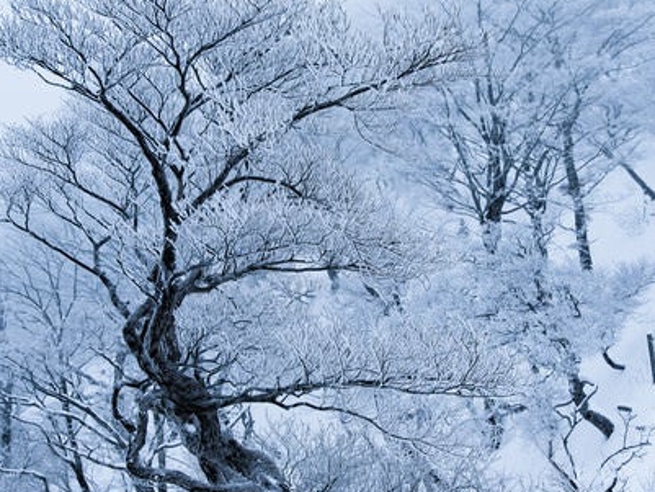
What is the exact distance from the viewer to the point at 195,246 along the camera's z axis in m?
4.00

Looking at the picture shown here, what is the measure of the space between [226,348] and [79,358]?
9.29m

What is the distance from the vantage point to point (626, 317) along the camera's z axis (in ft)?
30.5

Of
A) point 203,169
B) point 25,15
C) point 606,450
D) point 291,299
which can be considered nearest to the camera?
point 25,15

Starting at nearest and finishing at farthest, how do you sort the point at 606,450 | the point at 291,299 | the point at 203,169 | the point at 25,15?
the point at 25,15 → the point at 203,169 → the point at 291,299 → the point at 606,450

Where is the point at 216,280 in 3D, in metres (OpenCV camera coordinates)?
(-0.77, 0.23, 4.30)

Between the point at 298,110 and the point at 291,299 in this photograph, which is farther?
the point at 291,299

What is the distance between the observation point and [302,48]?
14.0 ft

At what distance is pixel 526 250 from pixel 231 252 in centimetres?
635

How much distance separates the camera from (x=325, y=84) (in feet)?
13.8

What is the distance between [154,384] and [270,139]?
2405mm

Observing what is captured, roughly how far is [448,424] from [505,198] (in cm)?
384

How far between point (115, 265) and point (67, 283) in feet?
37.1

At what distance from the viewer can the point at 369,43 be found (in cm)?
400

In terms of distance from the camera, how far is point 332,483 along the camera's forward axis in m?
6.89

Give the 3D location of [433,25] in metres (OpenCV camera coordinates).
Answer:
(0.74, -1.53, 4.05)

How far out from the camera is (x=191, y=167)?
171 inches

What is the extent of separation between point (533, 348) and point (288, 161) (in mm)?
6267

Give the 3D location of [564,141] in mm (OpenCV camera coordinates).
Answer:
(4456, -1978, 10916)

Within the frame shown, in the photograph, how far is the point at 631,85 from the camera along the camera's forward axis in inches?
453

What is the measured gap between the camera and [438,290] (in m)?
9.14

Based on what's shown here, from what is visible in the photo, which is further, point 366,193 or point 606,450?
point 606,450

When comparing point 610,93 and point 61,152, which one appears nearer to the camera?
point 61,152
